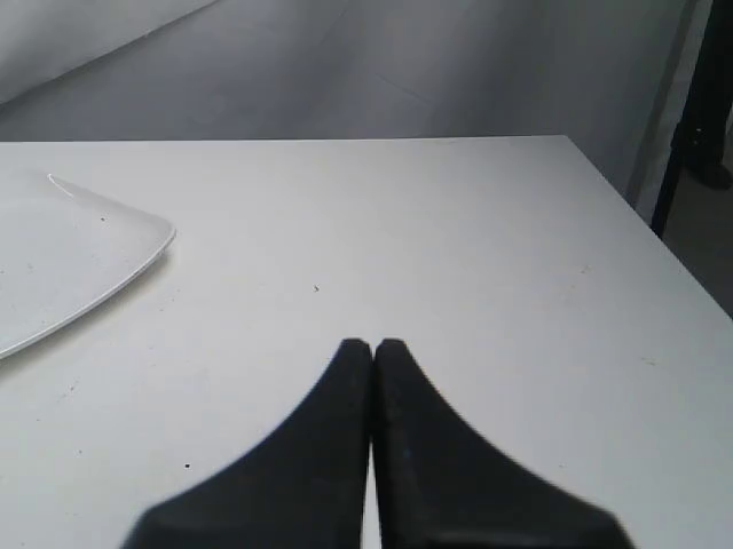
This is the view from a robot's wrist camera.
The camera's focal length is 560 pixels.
What is the distance between the camera and the black post at (699, 103)? -> approximately 826 mm
Please tell me whether the spot at pixel (540, 345) or the plate at (69, 257) is farther from the camera. -> the plate at (69, 257)
Would you say the spot at pixel (598, 127) lies more than 700 mm from where the camera is? True or false? -> true
Estimate depth: the spot at pixel (572, 209). -> approximately 527 mm
camera to the spot at pixel (143, 133) distance pls -> approximately 868 mm
Is it the case that the spot at pixel (377, 318) is closer to the camera than the spot at pixel (682, 150)? True or false? -> true
I'd like the distance from the camera to the spot at pixel (346, 38). -> approximately 811 mm
Find the distance between the spot at pixel (377, 318) and the plate at (69, 257). -> approximately 249 mm
